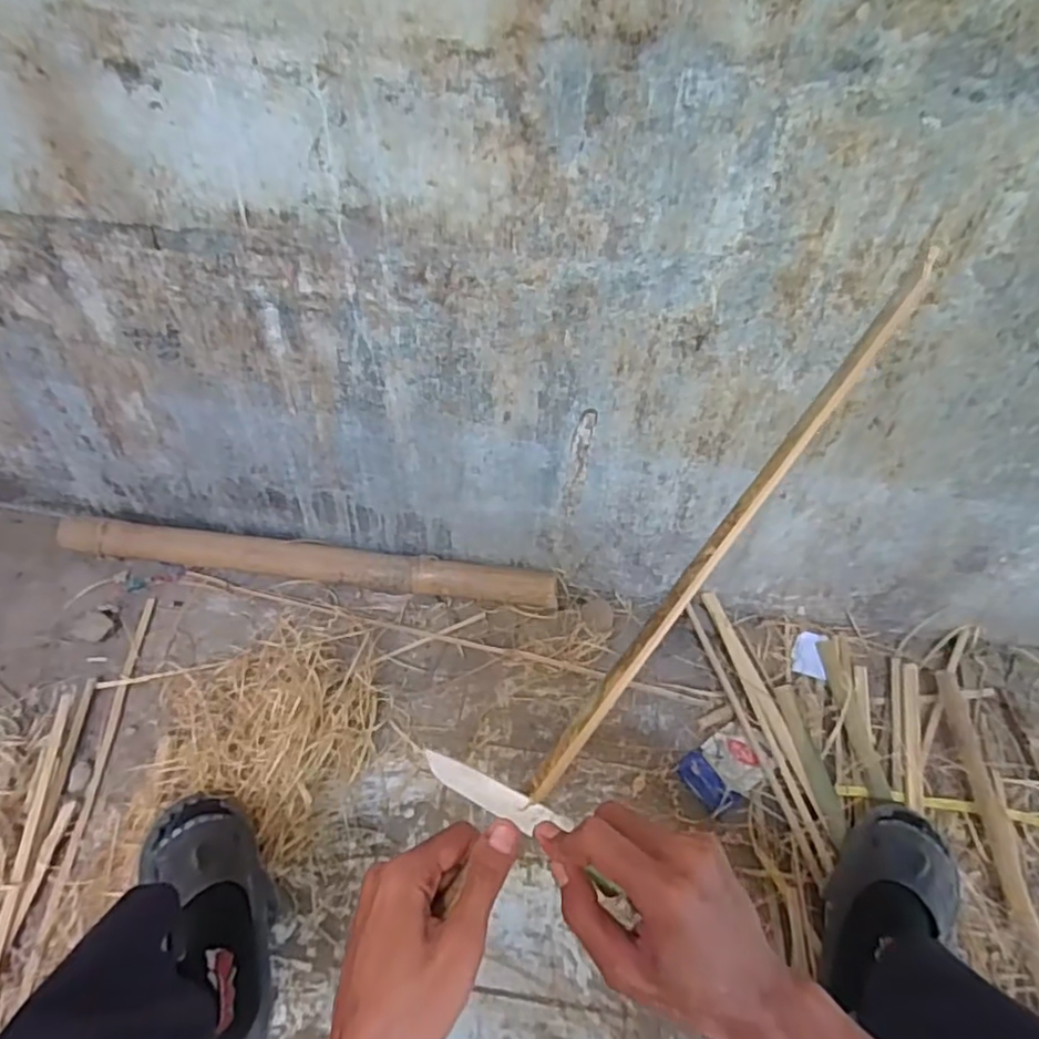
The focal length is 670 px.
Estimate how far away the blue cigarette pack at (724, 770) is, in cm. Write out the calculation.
Edges: (693, 794), (752, 749)
Physical size ≈ 10.9 cm
Size in pixels = √((752 - 693)² + (794 - 749)²) = 74 px
Distance = focal length × physical size / size in pixels = 670 × 10.9 / 74 = 98.7 cm
